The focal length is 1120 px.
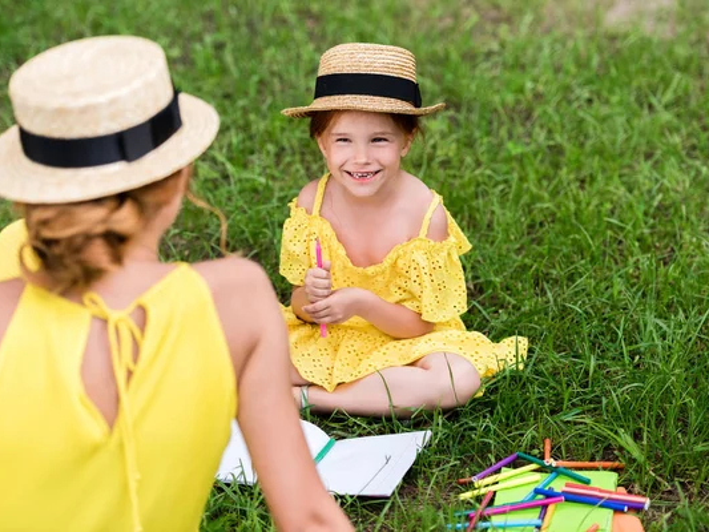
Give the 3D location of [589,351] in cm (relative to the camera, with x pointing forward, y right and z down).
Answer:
(342, 72, 26)

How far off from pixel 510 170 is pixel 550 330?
1.05m

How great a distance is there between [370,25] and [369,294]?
8.09ft

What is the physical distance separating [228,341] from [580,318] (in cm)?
193

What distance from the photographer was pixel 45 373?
1739 mm

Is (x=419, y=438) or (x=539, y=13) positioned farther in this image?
(x=539, y=13)

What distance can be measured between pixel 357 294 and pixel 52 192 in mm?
1618

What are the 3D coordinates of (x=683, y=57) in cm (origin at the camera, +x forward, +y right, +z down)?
(508, 149, -95)

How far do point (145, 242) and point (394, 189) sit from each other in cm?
157

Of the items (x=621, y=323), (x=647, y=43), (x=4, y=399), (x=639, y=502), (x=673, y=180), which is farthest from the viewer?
(x=647, y=43)

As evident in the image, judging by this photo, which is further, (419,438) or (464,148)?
(464,148)

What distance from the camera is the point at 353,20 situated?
5473 mm

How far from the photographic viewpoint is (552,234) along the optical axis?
3911 millimetres

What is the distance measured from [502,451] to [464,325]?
645mm

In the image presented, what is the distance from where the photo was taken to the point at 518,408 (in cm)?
323

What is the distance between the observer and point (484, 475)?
3.01m

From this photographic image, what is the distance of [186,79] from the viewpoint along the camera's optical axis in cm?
510

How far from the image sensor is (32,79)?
1.79 meters

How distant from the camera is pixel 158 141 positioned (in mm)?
1850

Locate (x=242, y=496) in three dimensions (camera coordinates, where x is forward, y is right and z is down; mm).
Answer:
(2908, -290, 600)

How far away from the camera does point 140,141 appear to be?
1811 mm

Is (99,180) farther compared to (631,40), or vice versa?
(631,40)

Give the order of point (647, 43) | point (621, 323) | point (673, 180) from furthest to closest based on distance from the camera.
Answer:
point (647, 43), point (673, 180), point (621, 323)
